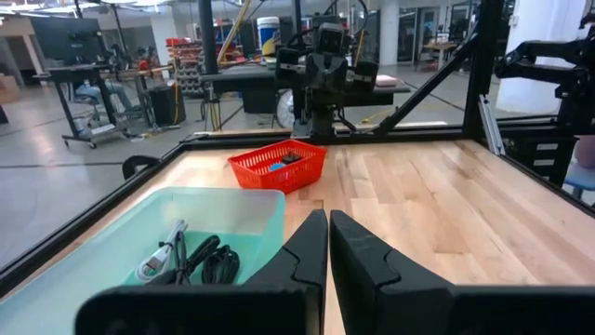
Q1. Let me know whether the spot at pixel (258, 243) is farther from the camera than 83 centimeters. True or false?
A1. false

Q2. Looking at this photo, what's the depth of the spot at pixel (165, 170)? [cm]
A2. 63.4

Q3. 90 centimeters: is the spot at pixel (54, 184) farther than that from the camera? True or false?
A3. true

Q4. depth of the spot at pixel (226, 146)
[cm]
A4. 74.0

